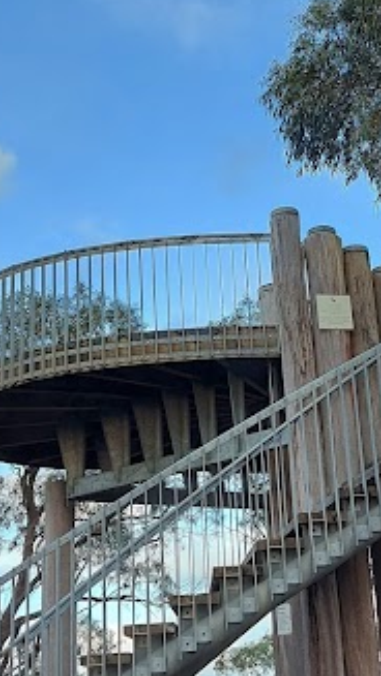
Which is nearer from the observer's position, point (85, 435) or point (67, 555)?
point (67, 555)

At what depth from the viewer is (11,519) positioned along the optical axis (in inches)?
940

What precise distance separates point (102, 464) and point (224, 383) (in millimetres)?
3002

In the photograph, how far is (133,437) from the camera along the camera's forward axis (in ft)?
53.2

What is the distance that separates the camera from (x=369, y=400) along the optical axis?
1048 cm

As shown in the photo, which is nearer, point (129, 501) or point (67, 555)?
point (129, 501)

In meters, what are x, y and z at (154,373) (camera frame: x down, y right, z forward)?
(0.44, -0.45, 14.05)

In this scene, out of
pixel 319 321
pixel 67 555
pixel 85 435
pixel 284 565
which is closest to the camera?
pixel 284 565

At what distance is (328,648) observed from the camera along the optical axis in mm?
10294

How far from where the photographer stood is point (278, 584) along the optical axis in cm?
919

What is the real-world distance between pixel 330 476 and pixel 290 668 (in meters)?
2.00

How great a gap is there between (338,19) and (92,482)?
23.1 feet

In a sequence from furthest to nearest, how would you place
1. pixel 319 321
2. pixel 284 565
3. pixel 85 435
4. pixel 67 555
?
pixel 85 435, pixel 67 555, pixel 319 321, pixel 284 565

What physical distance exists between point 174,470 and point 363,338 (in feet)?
10.6

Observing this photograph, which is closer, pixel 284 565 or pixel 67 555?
pixel 284 565

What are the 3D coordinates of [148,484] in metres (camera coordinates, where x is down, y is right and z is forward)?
(1.23, -0.35, 9.41)

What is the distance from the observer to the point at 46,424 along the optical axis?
16228 mm

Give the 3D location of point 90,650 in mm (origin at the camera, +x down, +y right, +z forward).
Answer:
(2557, -817, 9253)

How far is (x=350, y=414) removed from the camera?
10.9m

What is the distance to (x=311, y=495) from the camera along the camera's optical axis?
34.4 ft

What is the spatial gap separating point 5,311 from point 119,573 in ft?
19.4

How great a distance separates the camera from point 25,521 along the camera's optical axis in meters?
23.5

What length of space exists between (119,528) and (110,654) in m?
1.01
